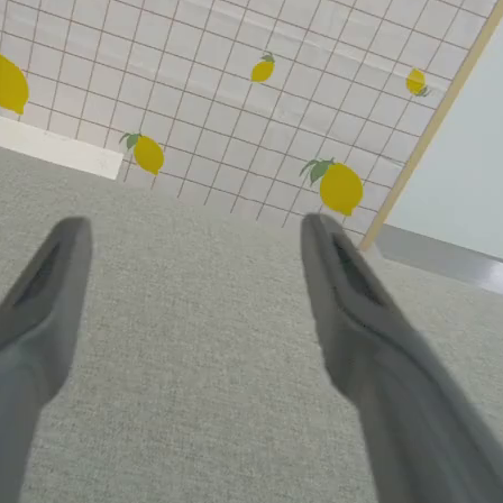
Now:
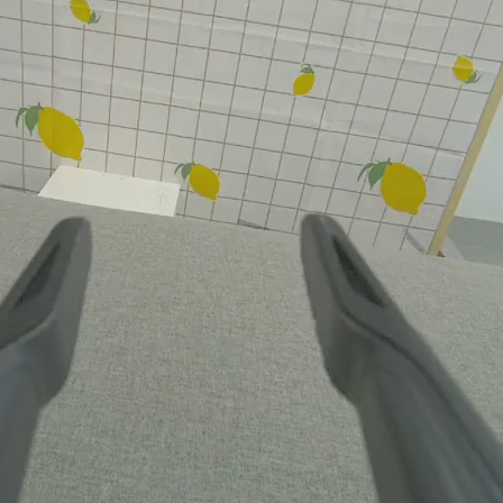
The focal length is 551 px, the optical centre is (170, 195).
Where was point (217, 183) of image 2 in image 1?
[161, 158]
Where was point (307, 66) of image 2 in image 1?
[268, 54]
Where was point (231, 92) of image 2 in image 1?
[189, 68]
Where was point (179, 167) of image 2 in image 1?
[124, 137]
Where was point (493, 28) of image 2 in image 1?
[449, 47]
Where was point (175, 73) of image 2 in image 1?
[135, 39]
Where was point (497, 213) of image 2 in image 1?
[421, 226]
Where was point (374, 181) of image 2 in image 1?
[315, 178]
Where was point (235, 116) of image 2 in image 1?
[189, 92]
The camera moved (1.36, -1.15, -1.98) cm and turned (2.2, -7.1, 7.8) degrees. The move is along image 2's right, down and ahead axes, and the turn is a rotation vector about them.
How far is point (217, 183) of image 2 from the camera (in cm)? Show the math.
Same point in image 1: (161, 158)
Lens distortion: small
With the camera's turn undone = (161, 158) rotated by (-2.2, 7.1, -7.8) degrees = (226, 176)
Parallax in x = 226 − 217 = 9 px, too small to triangulate
Depth by eye ≈ 96.6 cm
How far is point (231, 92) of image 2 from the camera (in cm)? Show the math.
Same point in image 1: (189, 68)
Lens distortion: small
With the camera's turn undone = (189, 68) rotated by (-2.2, 7.1, -7.8) degrees = (241, 83)
Parallax in x = 241 − 231 = 10 px
Pixels from centre = 241 − 170 = 71 px
Depth = (focal length × move right − pixels from centre × move ahead) ÷ parallax = (551 × 1.36 − 71 × (-1.98)) ÷ 10 = (749.36 − (-140.58)) ÷ 10 = 889.94 ÷ 10 = 89.0 cm
